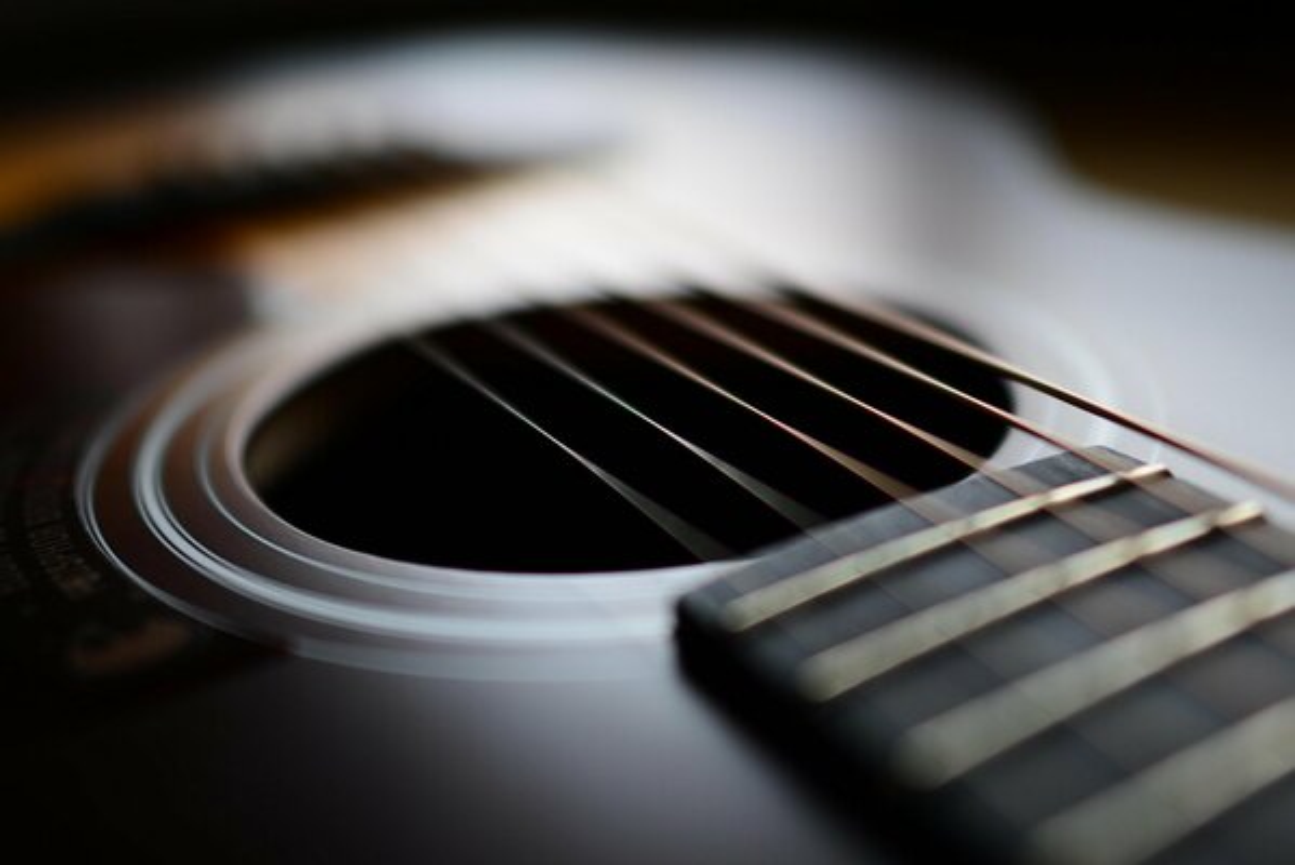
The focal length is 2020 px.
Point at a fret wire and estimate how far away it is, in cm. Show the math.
Pixel: (993, 606)
Endpoints: (798, 684), (1257, 507)
Size in the image = √((1257 − 798)² + (684 − 507)²) = 492 px
Actual size ≈ 4.7 cm
Distance = focal length × actual size / size in the image = 2020 × 4.7 / 492 = 19.3 cm
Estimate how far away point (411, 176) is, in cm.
38.8
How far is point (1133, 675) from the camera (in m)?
0.184
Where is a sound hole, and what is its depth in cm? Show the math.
Pixel: (552, 500)
Endpoints: (247, 468), (1006, 403)
Size in the image = √((1006 − 247)² + (468 − 403)²) = 762 px
Actual size ≈ 11.1 cm
Distance = focal length × actual size / size in the image = 2020 × 11.1 / 762 = 29.4 cm
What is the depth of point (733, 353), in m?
0.297
